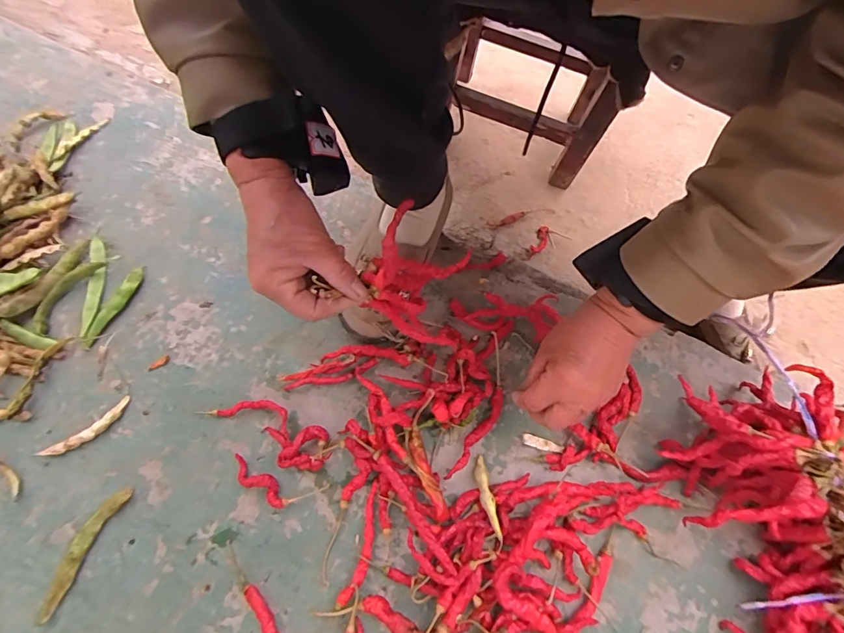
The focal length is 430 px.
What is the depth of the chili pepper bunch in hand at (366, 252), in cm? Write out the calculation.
Edge pixels: (449, 184), (357, 336)
Real size ≈ 14.1 cm
Apparent size = √((449 - 357)² + (336 - 184)²) = 178 px
Distance = focal length × real size / apparent size = 430 × 14.1 / 178 = 34.1 cm
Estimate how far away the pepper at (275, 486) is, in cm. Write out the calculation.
Edge pixels: (235, 454), (325, 488)
Real size ≈ 8.9 cm
Apparent size = √((325 - 235)² + (488 - 454)²) = 96 px
Distance = focal length × real size / apparent size = 430 × 8.9 / 96 = 39.9 cm
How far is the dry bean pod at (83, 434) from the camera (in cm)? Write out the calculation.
Edge pixels: (39, 456), (131, 397)
Real size ≈ 10.4 cm
Apparent size = √((131 - 39)² + (456 - 397)²) = 109 px
Distance = focal length × real size / apparent size = 430 × 10.4 / 109 = 41.0 cm
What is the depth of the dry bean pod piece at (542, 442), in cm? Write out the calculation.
Edge pixels: (521, 437), (562, 451)
Real size ≈ 4.2 cm
Apparent size = √((562 - 521)² + (451 - 437)²) = 43 px
Distance = focal length × real size / apparent size = 430 × 4.2 / 43 = 42.0 cm
